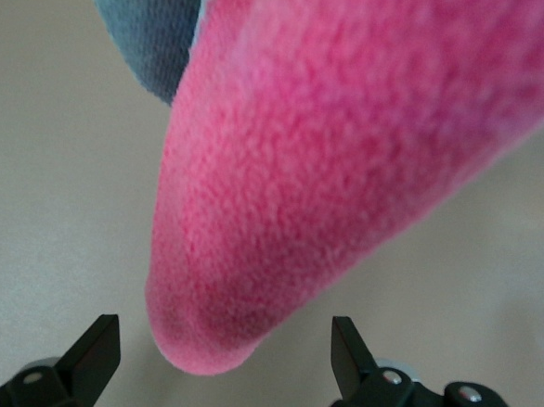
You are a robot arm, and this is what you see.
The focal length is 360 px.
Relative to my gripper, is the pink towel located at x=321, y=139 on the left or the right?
right
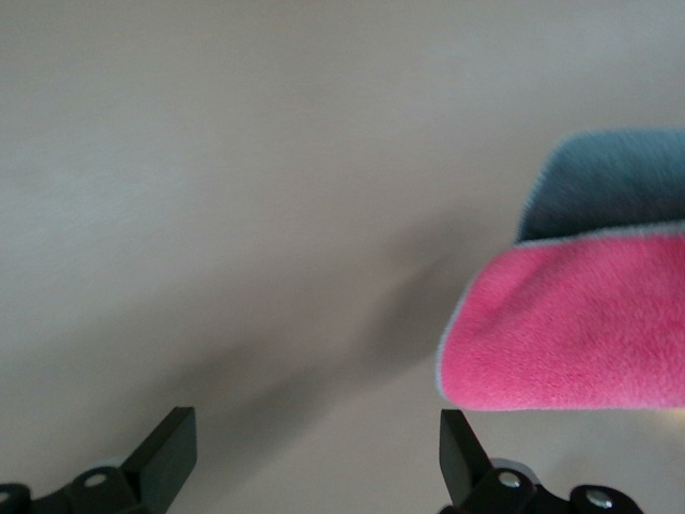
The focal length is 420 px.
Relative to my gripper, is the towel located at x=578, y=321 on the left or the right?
right
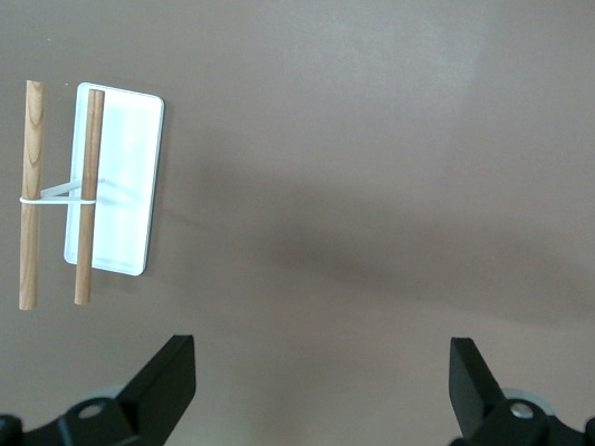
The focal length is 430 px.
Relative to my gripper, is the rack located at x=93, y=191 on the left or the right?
left
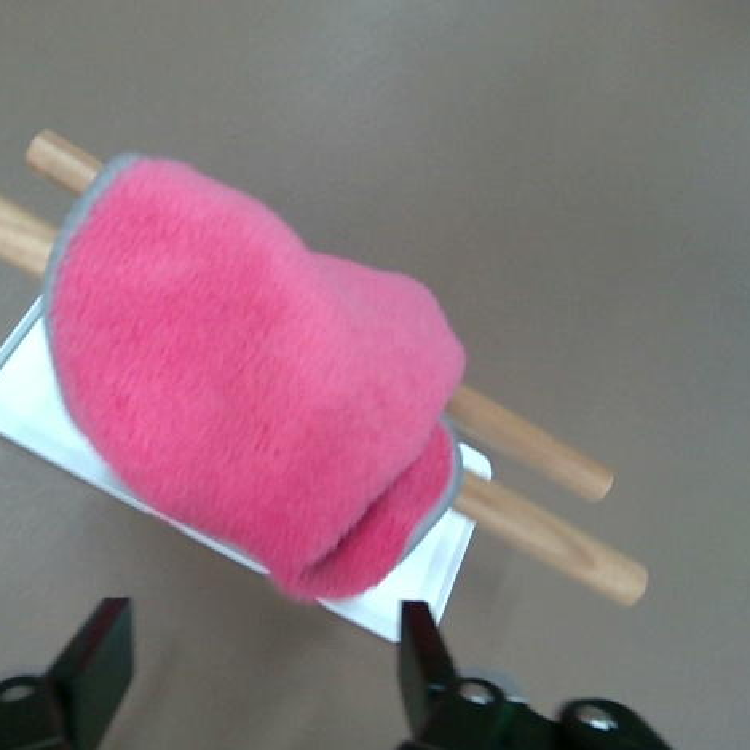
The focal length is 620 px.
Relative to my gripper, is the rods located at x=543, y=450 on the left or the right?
right
